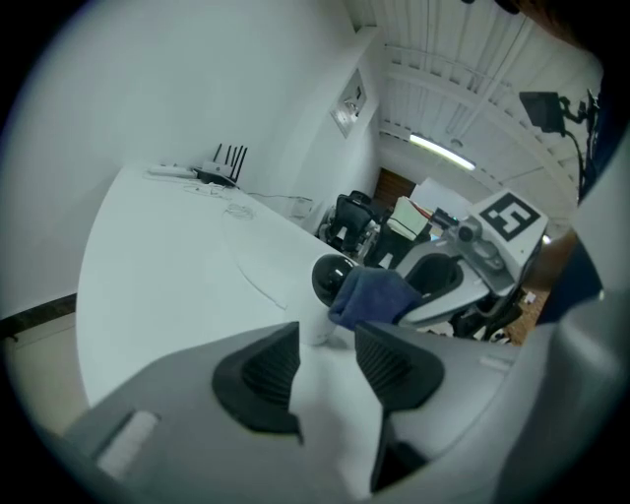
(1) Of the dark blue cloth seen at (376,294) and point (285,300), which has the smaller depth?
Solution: The dark blue cloth seen at (376,294), by the look of it.
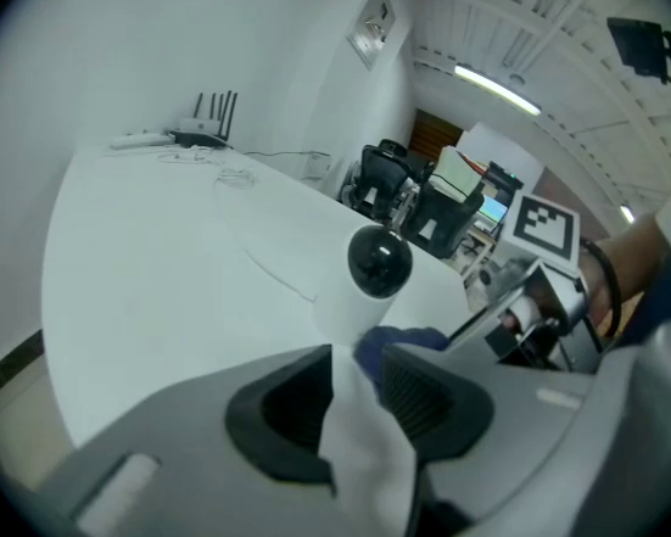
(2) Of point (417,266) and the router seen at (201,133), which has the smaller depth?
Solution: Point (417,266), by the look of it.
